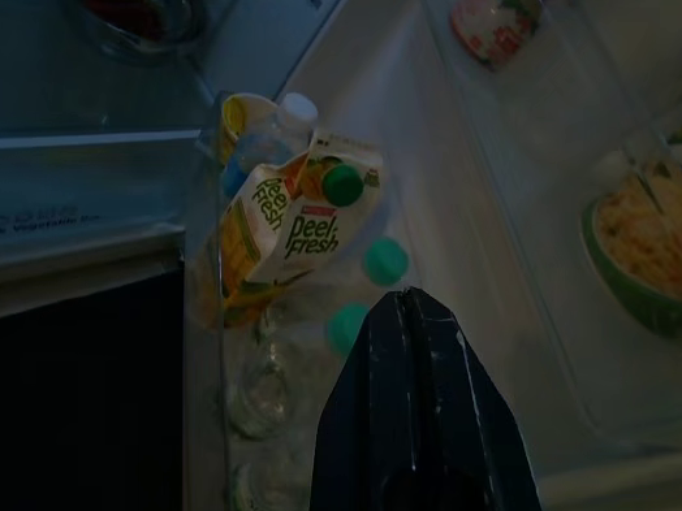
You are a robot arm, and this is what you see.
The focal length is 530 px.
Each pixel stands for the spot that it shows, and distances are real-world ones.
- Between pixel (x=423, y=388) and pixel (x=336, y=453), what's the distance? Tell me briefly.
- Roughly 1.6 cm.
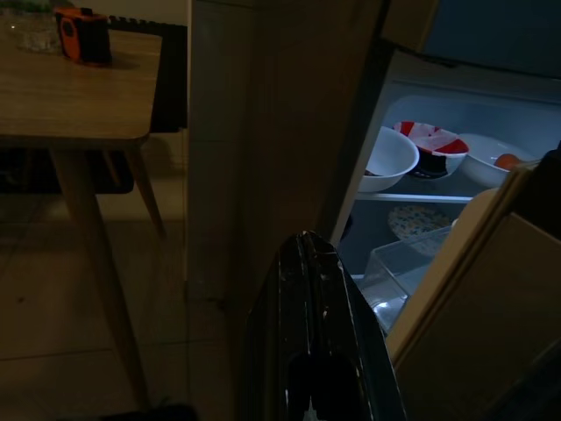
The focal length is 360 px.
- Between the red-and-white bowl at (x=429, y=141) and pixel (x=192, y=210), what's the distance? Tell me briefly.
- Roughly 59.8 cm.
